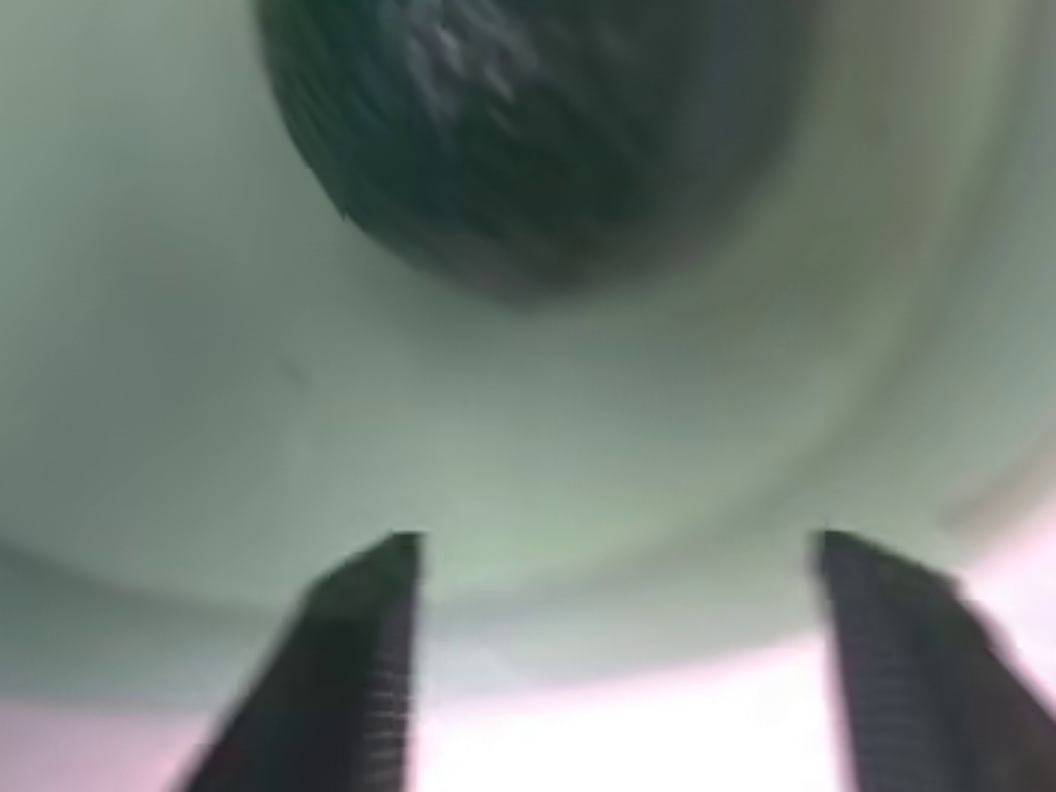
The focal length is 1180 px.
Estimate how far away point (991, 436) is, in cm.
15.2
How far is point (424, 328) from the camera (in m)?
0.15
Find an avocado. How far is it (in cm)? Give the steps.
Pixel: (532, 40)
Edges: (262, 43), (802, 43)
Span in the image = 802 - 262 = 540 px
Physical span ~ 6.4 cm
Depth = focal length * physical span / span in the image = 1180 * 6.4 / 540 = 14.0 cm
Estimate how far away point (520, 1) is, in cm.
12.9
